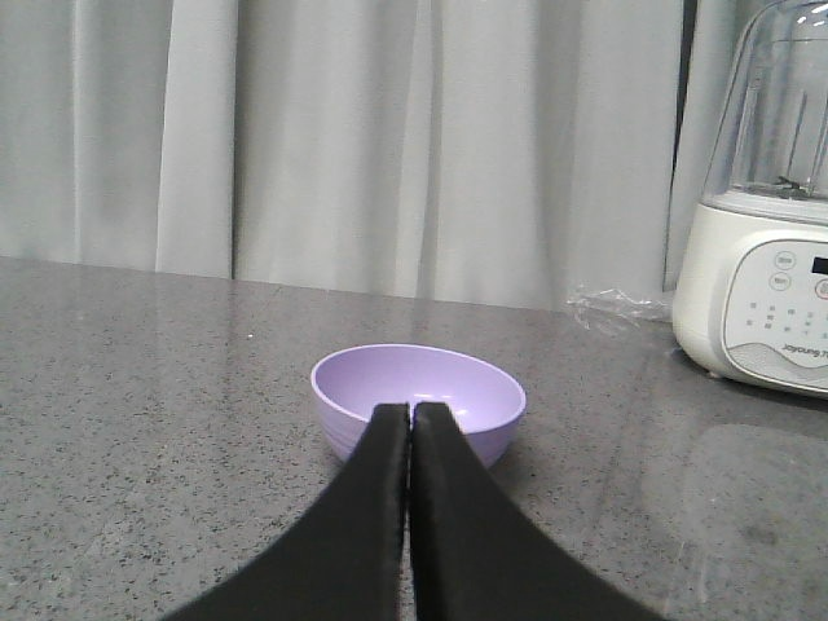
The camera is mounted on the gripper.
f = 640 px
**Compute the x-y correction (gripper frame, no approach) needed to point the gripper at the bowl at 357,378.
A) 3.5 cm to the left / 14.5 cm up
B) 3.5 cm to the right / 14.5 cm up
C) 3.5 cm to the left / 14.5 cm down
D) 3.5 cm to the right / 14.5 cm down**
C

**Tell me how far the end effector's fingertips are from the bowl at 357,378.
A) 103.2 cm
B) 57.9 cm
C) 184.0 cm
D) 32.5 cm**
D

